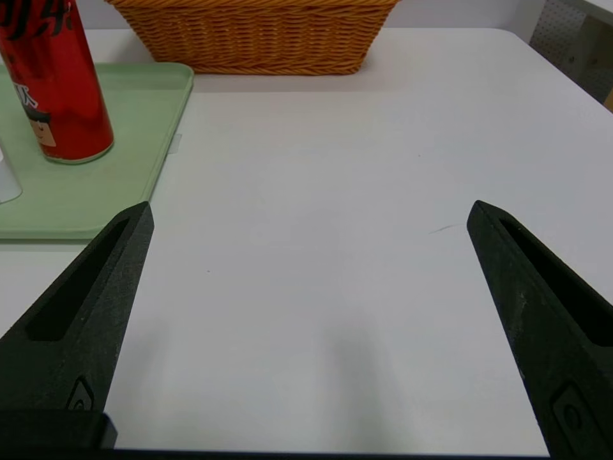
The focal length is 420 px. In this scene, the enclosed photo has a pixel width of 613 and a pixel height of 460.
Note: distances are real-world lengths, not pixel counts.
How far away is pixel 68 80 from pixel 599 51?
101.6 cm

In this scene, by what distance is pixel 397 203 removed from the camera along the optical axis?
29.6cm

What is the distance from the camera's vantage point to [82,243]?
254mm

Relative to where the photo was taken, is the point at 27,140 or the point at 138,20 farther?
the point at 138,20

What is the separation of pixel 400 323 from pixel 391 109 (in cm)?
24.4

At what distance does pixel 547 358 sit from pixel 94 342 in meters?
0.088

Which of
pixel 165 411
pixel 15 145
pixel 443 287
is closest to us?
pixel 165 411

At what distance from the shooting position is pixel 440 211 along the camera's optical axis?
29.2 cm

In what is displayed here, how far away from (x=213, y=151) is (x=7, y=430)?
0.987 ft

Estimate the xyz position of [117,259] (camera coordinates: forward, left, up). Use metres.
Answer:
(0.090, 0.042, -0.007)

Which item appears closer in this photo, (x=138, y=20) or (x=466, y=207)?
(x=466, y=207)

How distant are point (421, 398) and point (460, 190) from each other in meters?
0.169

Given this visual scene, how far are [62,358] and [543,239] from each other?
0.941ft

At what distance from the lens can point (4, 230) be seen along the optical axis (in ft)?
0.819

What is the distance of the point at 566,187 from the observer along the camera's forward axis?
12.56 inches

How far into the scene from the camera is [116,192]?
0.950ft

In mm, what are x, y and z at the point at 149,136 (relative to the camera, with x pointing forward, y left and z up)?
(347, 135, 81)

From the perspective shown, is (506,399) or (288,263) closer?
(506,399)

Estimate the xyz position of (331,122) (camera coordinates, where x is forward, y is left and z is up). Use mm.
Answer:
(378, -21, 97)

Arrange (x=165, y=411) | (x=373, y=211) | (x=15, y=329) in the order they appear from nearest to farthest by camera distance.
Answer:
(x=15, y=329) → (x=165, y=411) → (x=373, y=211)

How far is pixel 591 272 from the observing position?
257 millimetres

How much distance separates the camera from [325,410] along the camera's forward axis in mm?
186

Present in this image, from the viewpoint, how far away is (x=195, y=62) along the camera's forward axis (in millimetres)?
438
